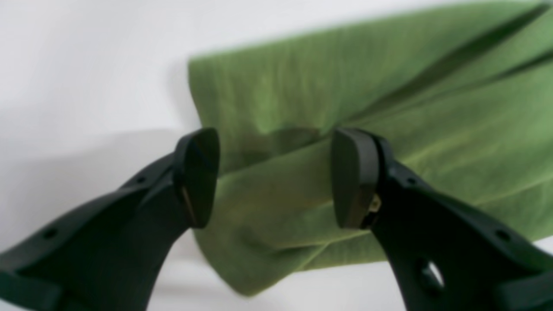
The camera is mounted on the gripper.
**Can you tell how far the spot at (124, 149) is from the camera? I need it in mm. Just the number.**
158

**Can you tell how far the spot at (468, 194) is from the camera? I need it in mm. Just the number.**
112

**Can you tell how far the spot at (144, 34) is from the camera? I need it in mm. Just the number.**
134

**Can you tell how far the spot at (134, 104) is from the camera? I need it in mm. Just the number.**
148

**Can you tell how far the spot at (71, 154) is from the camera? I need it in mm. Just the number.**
164

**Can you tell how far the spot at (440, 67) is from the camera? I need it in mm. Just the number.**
104

